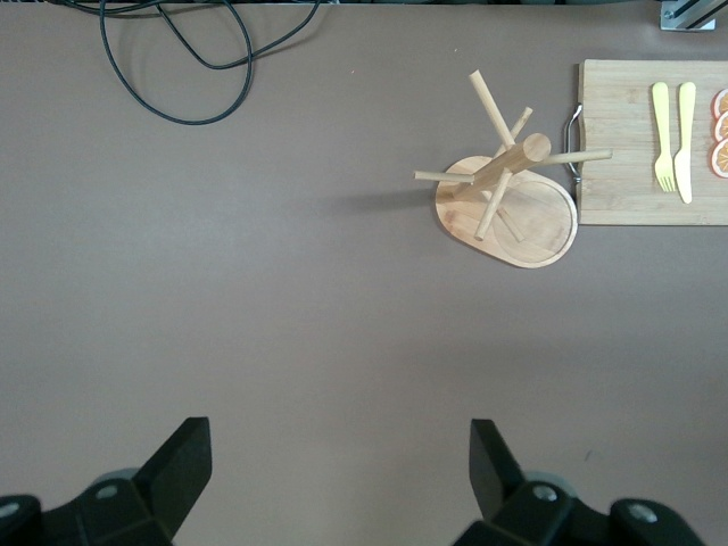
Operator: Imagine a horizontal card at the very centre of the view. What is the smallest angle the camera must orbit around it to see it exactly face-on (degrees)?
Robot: approximately 2 degrees
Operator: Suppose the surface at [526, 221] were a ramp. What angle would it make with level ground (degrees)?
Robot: approximately 0 degrees
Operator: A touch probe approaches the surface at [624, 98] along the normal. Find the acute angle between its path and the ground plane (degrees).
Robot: approximately 90 degrees
